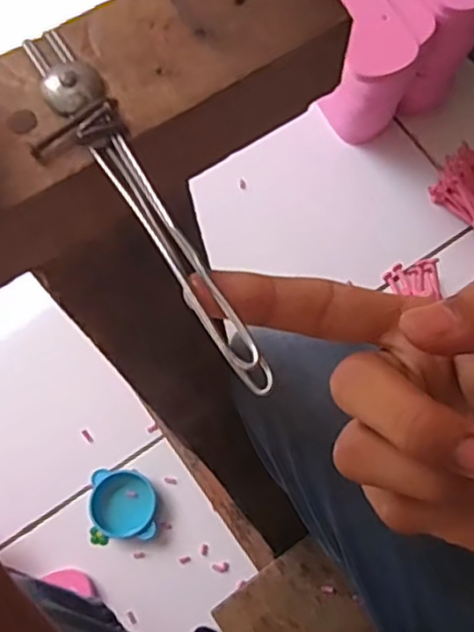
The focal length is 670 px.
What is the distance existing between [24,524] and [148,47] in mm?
585

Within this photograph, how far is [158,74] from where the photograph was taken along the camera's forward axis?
0.786 ft

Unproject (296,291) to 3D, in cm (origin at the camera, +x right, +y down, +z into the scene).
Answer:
(1.9, -0.7, 21.5)

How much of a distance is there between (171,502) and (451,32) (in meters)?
0.579

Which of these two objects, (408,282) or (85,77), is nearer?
(85,77)

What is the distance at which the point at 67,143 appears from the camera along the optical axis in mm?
231

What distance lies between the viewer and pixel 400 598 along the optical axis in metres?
0.428

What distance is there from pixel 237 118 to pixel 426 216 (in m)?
0.641

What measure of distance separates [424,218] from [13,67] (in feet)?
2.242

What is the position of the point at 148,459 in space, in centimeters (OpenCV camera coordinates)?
(-9.6, 15.9, 75.0)

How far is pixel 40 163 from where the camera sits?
230 mm

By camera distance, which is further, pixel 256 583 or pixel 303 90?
pixel 256 583

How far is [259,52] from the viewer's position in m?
0.239

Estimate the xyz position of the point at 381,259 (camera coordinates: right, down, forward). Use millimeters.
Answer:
(188, -73, 864)

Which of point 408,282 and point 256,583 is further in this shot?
point 408,282

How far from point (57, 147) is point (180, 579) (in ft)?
1.910

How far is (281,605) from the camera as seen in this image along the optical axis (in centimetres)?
60.3

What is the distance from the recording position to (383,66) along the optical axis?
0.660 meters

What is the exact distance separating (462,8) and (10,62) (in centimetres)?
58.4

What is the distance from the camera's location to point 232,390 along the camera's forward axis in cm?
48.8

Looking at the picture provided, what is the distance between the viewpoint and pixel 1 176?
0.229 metres

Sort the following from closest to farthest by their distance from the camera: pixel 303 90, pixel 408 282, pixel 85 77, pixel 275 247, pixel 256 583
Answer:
pixel 85 77 < pixel 303 90 < pixel 256 583 < pixel 408 282 < pixel 275 247

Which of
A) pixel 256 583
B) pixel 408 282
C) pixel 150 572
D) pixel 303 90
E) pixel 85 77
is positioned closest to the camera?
pixel 85 77
